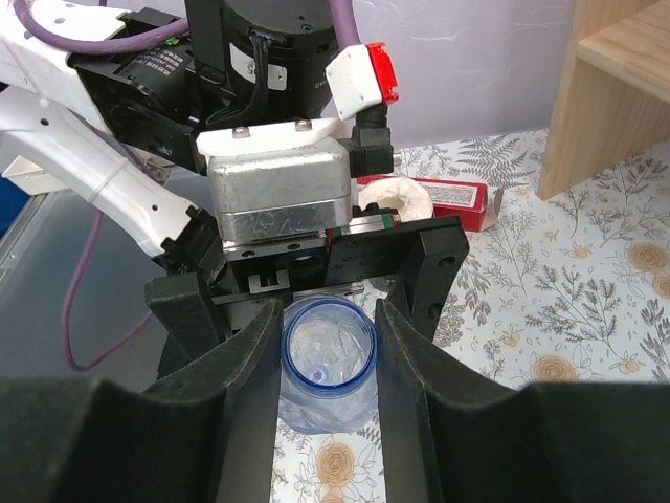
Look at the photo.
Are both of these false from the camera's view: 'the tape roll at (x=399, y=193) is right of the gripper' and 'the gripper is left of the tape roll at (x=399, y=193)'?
no
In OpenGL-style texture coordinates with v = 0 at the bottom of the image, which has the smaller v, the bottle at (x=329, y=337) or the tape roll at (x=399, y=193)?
the bottle
